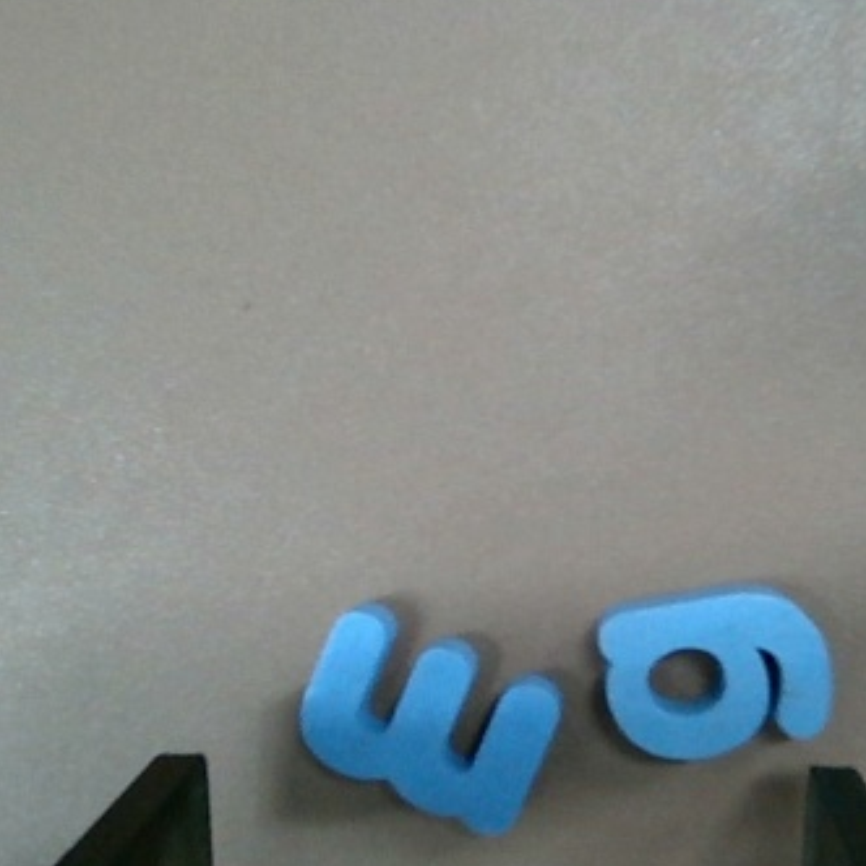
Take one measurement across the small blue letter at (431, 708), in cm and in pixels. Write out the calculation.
Real size ≈ 2.4 cm
Edge pixels: (395, 789), (461, 642)
Apparent size = √((461 − 395)² + (789 − 642)²) = 161 px
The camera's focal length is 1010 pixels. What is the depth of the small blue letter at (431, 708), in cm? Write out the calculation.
Distance = focal length × real size ÷ apparent size = 1010 × 2.4 ÷ 161 = 15.1 cm
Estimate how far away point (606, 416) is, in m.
0.153
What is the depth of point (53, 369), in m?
0.157
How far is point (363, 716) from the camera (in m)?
0.151
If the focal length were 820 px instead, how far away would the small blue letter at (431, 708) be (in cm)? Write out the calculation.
Distance = focal length × real size ÷ apparent size = 820 × 2.4 ÷ 161 = 12.2 cm
